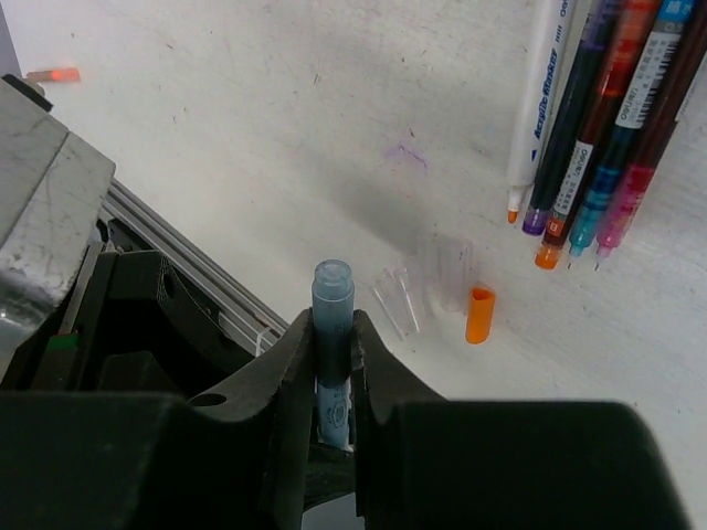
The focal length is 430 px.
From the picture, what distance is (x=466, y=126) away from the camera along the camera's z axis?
0.199 meters

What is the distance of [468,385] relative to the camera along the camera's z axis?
26.8 cm

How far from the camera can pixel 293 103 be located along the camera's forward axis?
0.261 meters

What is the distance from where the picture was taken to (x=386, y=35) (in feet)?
0.674

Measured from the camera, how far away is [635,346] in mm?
193

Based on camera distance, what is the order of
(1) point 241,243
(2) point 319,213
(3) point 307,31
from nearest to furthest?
(3) point 307,31, (2) point 319,213, (1) point 241,243

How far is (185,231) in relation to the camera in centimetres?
41.9

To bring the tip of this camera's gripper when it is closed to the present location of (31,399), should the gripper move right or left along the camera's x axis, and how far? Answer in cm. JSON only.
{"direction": "left", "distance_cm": 2.0}

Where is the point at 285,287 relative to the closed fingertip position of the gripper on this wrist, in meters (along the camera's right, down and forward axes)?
(-0.049, -0.004, 0.201)

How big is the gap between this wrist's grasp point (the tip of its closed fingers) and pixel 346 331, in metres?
0.022

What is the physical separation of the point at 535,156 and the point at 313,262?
0.176 m

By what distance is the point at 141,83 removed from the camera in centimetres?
35.7

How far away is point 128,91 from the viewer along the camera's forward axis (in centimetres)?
37.6

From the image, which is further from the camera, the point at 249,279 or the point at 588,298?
the point at 249,279

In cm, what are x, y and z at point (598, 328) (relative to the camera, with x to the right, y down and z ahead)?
(11.4, 2.7, 20.1)

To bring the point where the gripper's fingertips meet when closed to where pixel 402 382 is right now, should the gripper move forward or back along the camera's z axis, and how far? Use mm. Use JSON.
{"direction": "back", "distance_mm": 62}

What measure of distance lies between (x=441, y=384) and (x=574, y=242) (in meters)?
0.138

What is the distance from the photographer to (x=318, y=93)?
0.245 meters

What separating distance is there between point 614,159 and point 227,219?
11.29 inches

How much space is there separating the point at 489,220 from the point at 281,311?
21.2 cm

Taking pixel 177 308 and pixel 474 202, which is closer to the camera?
pixel 177 308

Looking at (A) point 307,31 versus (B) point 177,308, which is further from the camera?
(A) point 307,31

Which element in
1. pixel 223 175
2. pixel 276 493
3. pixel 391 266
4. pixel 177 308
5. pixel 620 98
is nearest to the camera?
pixel 276 493

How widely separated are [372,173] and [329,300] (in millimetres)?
142

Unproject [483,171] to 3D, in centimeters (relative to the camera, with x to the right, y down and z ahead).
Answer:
(6.1, -4.7, 20.4)

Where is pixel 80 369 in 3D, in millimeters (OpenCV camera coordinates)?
(-63, 22, 98)

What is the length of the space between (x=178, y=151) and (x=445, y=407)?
384 mm
